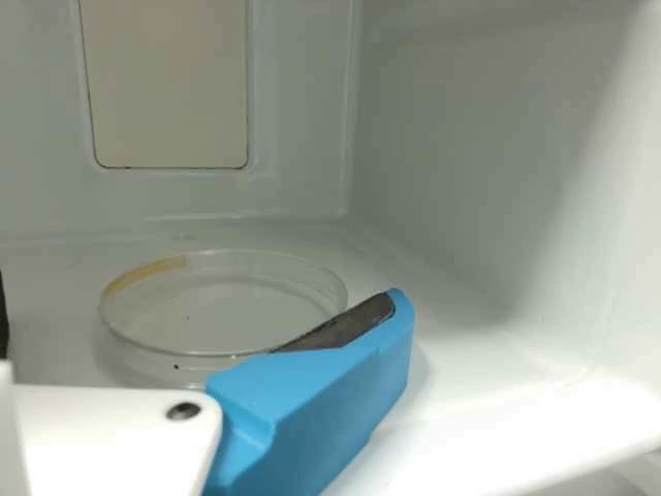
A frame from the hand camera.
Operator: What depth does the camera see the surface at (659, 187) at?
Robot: about 5.7 in
